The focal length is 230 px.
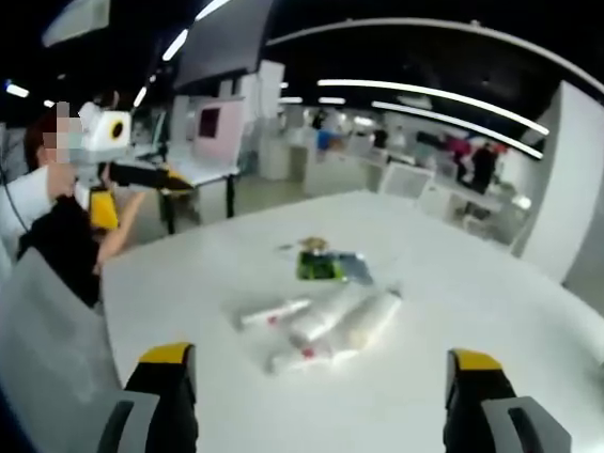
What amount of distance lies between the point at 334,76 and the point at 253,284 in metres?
4.402

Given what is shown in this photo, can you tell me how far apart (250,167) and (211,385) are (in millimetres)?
4132

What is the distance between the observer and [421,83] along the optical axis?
3.047m

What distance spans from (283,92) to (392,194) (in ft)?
11.713

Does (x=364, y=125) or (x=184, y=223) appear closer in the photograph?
(x=184, y=223)

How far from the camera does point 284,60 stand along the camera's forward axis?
3576mm

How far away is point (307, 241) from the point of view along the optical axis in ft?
1.947

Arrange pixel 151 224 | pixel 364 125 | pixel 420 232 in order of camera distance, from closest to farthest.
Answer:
1. pixel 420 232
2. pixel 151 224
3. pixel 364 125

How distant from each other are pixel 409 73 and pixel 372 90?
0.829 metres

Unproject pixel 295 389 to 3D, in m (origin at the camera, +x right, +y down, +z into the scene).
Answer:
(-0.012, 0.205, 0.233)

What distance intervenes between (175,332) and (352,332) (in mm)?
279

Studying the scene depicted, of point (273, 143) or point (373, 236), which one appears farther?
point (273, 143)

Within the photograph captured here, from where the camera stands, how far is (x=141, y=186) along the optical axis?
0.857 ft

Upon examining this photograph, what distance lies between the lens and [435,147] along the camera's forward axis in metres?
3.511

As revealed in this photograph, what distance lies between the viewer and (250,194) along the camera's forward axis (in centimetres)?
299.3

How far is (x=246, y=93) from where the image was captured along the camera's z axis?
3.395 m

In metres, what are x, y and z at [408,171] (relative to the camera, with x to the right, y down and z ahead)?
(0.840, -0.454, 1.630)

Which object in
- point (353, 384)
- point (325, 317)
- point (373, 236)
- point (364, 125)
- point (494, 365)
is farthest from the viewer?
point (364, 125)

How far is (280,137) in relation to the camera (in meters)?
3.548

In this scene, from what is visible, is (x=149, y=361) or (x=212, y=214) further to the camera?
(x=212, y=214)

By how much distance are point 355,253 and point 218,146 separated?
570 millimetres

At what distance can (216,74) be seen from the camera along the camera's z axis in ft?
1.707

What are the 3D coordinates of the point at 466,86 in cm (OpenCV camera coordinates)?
(288.1, -267.2, 270.8)
